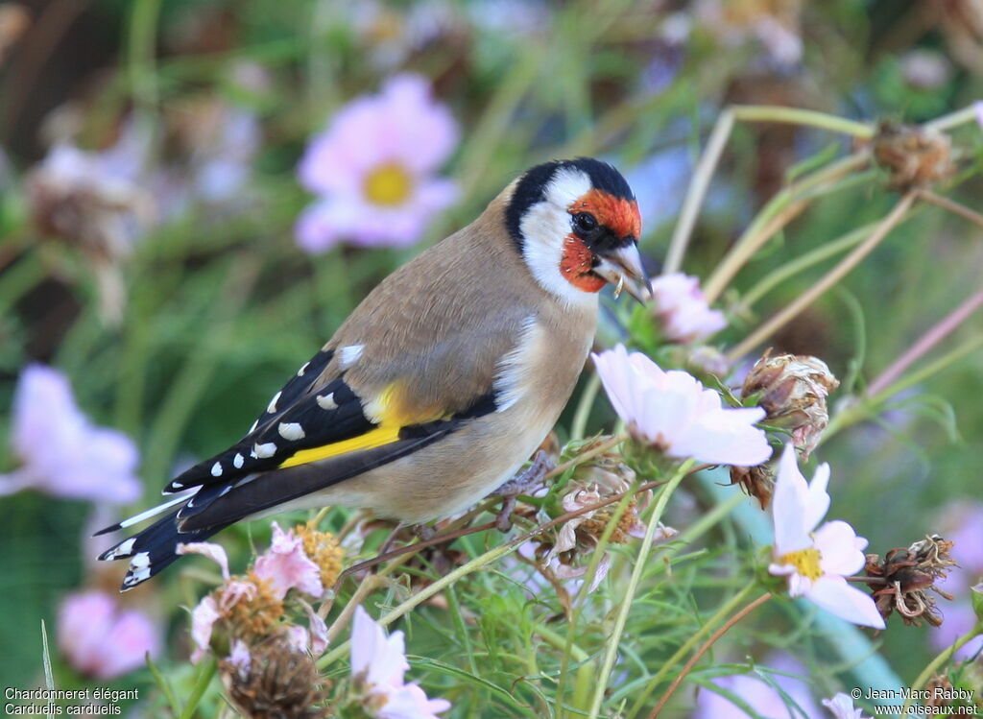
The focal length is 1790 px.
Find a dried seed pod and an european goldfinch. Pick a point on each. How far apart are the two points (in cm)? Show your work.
Dried seed pod: pixel (792, 395), depth: about 29.8 cm
European goldfinch: pixel (430, 371), depth: about 36.9 cm
Gap across the image: about 6.3 cm
Depth gap = 36.9 - 29.8 = 7.1 cm
Distance = sqrt(gap across the image^2 + depth gap^2) = sqrt(6.3^2 + 7.1^2) = 9.5 cm
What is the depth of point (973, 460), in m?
0.518
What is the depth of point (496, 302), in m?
0.384
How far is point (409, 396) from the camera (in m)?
0.366
